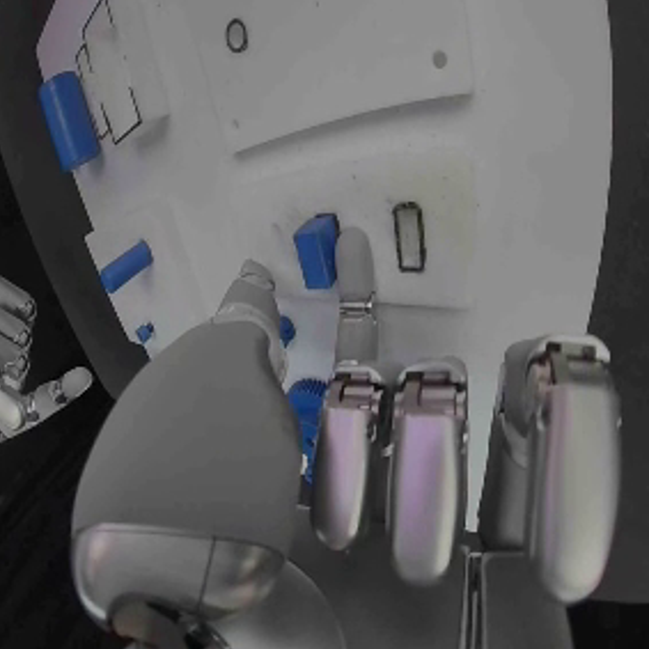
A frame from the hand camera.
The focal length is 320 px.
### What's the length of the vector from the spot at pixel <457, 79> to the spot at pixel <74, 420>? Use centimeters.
142.8

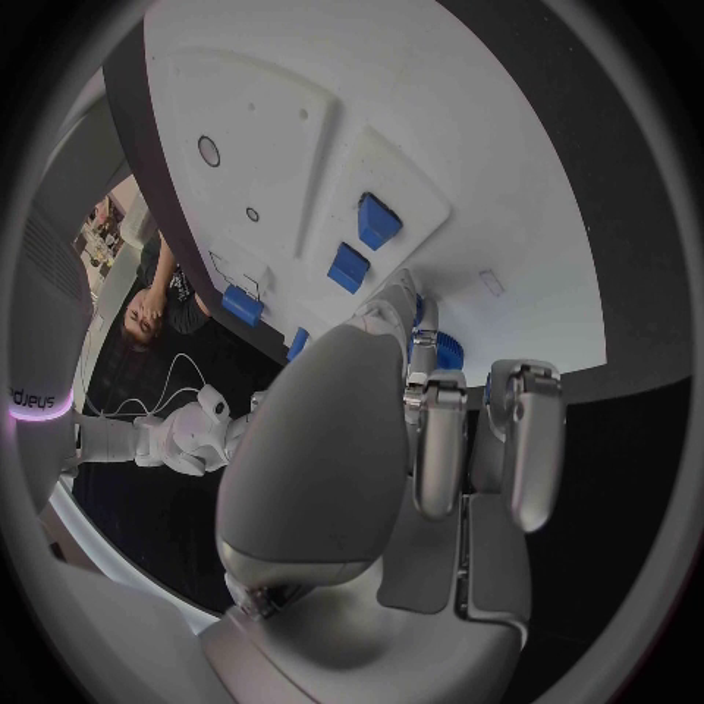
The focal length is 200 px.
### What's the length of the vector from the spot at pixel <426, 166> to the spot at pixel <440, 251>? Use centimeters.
4.2

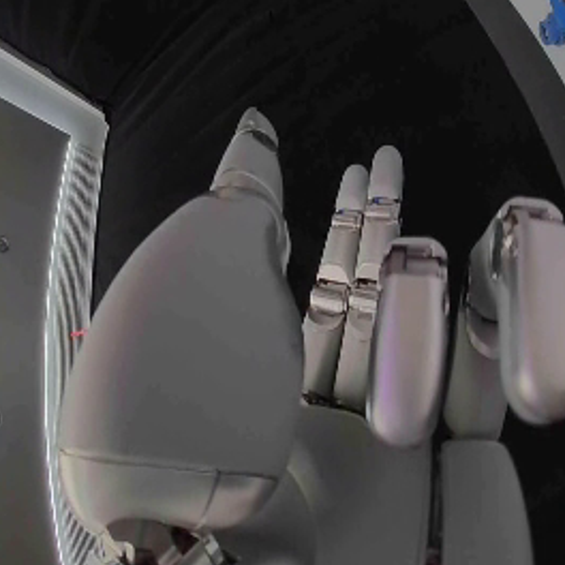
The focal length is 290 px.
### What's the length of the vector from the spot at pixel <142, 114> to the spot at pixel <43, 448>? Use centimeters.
149.2

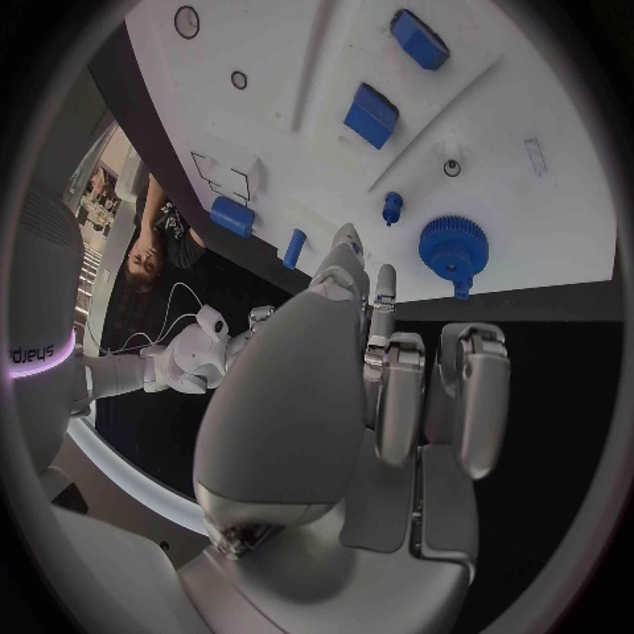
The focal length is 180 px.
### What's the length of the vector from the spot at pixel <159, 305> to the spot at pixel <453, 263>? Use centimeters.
136.2

